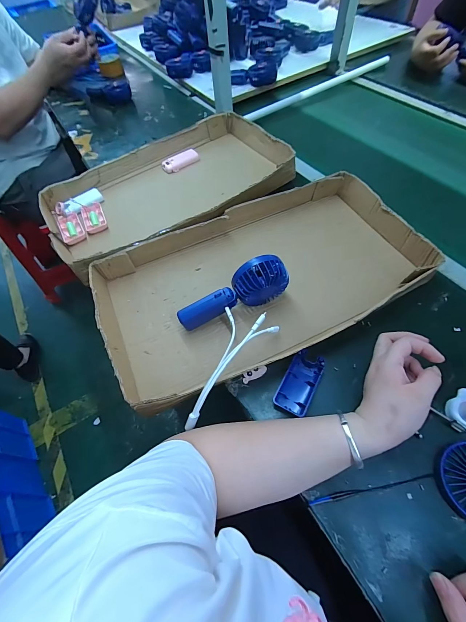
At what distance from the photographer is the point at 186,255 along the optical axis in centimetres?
55.4

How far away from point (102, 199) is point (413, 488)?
765 millimetres

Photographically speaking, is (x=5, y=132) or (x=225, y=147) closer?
(x=225, y=147)

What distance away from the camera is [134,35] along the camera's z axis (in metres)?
1.259

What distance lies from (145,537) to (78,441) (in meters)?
1.131

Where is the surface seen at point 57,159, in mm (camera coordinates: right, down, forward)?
(-629, -544, 1032)

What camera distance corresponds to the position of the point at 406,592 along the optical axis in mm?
291

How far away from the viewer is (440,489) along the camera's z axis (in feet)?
1.101

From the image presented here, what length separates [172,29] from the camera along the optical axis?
3.329 ft

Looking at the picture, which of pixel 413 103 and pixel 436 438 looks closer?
pixel 436 438

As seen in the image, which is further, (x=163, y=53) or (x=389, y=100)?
(x=163, y=53)

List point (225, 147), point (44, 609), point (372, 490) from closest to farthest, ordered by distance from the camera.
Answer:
point (44, 609), point (372, 490), point (225, 147)

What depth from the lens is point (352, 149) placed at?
771 millimetres

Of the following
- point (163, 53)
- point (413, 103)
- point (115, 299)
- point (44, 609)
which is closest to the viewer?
point (44, 609)

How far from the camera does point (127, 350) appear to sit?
1.516ft

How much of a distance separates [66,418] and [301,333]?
1.089 m

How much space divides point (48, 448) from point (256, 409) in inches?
41.24

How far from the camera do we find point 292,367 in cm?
42.3

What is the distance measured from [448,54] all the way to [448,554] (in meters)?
1.116

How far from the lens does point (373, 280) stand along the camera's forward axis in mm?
497

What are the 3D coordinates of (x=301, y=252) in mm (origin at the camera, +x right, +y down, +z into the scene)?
(130, -109, 541)

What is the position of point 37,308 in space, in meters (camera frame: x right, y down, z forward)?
(-0.987, -0.010, 1.447)

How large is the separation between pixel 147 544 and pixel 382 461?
0.318 meters
